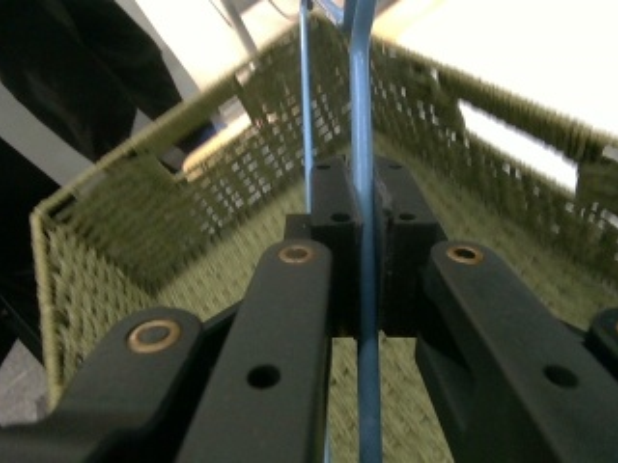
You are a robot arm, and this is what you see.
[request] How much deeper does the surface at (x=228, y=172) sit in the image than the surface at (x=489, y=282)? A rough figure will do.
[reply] The surface at (x=228, y=172) is farther by 29 cm.
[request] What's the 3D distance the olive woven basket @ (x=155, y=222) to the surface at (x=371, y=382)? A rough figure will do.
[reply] Around 30 cm.
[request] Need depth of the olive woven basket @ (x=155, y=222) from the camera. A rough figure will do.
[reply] The camera is 35 cm from the olive woven basket @ (x=155, y=222).
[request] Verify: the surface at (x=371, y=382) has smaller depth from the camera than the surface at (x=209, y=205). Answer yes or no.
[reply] Yes
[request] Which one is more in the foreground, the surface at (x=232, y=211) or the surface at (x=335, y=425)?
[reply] Looks like the surface at (x=335, y=425).
